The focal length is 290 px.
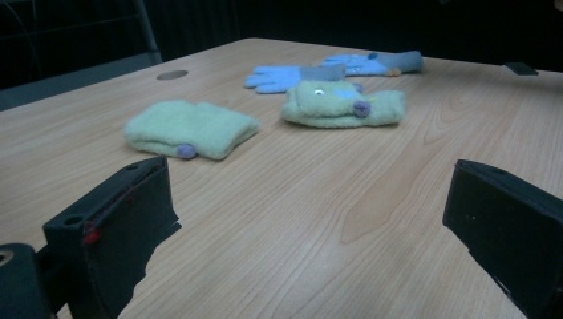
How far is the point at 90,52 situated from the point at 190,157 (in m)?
1.542

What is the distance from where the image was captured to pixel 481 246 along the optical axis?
7.7 cm

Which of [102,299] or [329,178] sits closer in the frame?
[102,299]

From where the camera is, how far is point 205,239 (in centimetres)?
17.2

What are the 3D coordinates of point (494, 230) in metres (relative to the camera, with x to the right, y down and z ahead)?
(0.054, 0.018, 0.073)

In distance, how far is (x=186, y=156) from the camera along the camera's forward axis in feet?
0.794

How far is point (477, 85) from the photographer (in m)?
0.328

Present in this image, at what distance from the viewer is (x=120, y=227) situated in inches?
2.63

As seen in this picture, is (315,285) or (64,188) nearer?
(315,285)

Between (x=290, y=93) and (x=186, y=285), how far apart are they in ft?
0.702

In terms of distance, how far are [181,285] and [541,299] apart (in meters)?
0.142

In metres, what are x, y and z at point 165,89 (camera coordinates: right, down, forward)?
(-0.164, -0.099, 0.405)

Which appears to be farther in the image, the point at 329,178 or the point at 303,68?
the point at 303,68

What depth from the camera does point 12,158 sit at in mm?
274

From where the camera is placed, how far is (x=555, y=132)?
0.237 meters

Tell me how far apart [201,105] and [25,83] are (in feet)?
5.039

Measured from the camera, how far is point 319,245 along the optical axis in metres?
0.162

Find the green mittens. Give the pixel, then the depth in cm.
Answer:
[193,128], 25.8 cm
